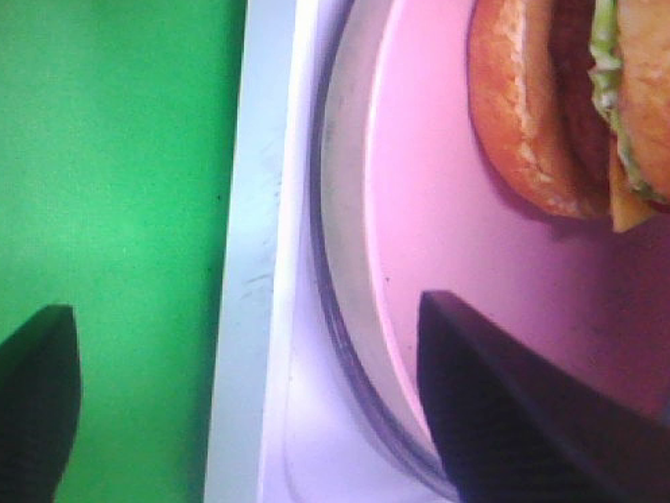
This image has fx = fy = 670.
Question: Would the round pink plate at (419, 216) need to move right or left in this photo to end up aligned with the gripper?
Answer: left

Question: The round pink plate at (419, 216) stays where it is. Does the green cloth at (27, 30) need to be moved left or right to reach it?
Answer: right

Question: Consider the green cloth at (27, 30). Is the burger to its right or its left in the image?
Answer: right

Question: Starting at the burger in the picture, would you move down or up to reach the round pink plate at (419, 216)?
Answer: down

